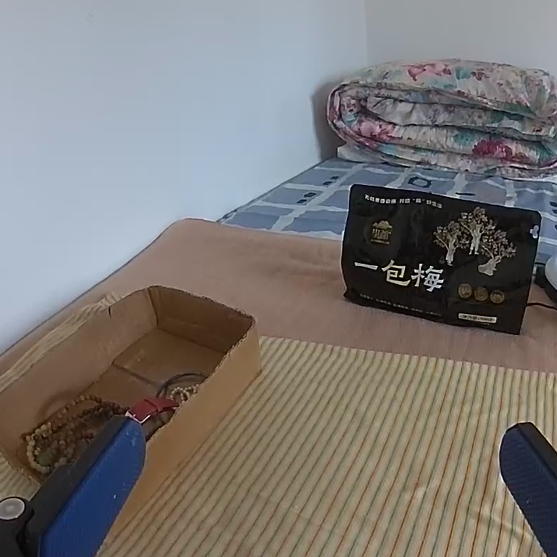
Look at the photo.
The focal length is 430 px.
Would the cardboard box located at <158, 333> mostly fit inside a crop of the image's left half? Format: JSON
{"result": "yes"}

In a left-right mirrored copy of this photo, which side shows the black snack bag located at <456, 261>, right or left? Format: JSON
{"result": "left"}

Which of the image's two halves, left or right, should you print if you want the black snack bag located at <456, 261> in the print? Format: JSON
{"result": "right"}

